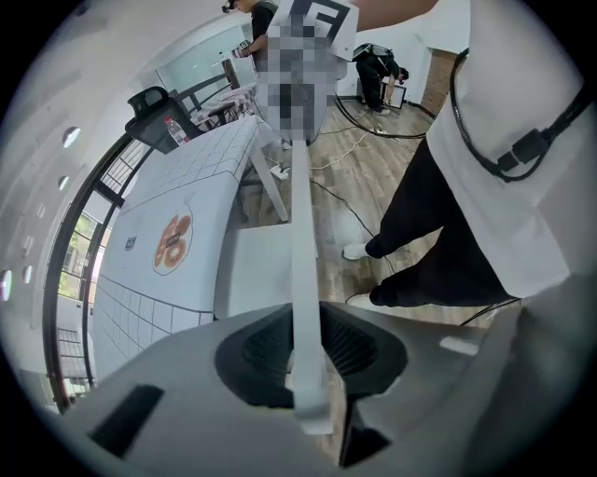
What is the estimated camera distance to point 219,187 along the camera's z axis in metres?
0.282

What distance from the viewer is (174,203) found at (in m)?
0.295

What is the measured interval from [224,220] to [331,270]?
0.776 metres

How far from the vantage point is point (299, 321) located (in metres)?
0.094

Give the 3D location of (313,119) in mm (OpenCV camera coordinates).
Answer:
(17, -164, 163)

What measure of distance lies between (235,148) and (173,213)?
245mm

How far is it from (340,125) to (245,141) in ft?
6.467

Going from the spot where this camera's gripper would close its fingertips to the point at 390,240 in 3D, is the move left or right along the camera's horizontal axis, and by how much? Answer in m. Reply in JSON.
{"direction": "right", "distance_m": 0.367}

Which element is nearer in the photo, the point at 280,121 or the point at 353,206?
the point at 280,121

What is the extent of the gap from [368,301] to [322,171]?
1175 mm

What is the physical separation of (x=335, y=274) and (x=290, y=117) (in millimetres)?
874

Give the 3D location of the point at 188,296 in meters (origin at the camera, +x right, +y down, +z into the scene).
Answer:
(-0.186, 0.099, 0.185)

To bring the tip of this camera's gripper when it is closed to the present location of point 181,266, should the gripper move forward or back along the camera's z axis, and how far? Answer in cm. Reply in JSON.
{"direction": "forward", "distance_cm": 10.1}

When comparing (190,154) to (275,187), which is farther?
(275,187)

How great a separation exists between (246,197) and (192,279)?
1232 millimetres

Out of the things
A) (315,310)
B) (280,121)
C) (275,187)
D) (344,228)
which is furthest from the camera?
(344,228)

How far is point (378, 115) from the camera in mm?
1735

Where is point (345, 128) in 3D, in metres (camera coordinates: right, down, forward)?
(0.606, -1.514, 1.621)

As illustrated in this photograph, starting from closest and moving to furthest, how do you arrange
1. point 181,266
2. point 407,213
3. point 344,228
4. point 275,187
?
point 181,266
point 407,213
point 275,187
point 344,228

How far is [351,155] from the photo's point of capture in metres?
1.353

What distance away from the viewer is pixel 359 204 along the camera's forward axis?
3.549ft

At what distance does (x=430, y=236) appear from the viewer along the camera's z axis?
87.2 cm

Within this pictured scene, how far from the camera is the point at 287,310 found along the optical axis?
0.313 ft

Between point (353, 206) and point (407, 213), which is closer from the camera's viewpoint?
point (407, 213)

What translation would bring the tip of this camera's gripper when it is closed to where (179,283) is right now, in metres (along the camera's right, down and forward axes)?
(-0.225, 0.030, 0.087)

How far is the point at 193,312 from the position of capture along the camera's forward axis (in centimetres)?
17.3

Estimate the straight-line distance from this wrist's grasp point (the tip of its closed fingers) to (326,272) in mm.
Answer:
832
